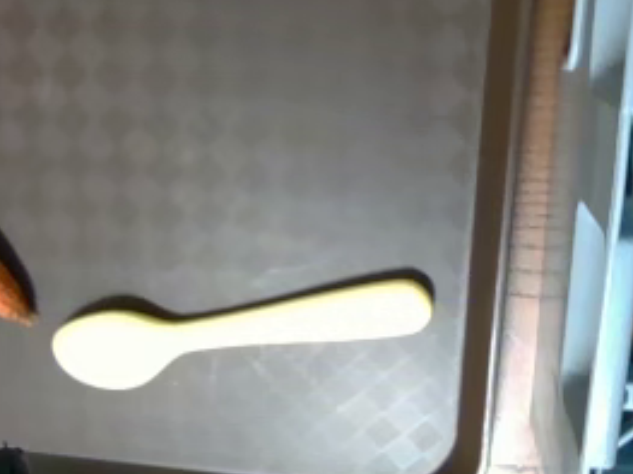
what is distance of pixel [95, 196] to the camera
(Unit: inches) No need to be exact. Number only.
13
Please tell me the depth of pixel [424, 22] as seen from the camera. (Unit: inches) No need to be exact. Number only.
11
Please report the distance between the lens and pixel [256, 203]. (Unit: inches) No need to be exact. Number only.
12
